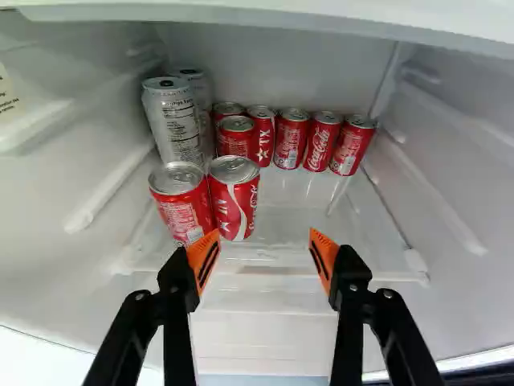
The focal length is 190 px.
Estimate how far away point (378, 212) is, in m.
0.342
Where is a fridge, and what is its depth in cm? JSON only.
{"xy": [423, 211], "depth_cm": 25.4}
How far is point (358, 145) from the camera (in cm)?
33.4
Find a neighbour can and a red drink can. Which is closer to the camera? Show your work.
Neighbour can: at (179, 188), depth ≈ 19.3 cm
Red drink can: at (293, 120), depth ≈ 32.0 cm
Depths: 19.3 < 32.0
Closer to the camera: neighbour can
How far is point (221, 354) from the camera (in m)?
0.456
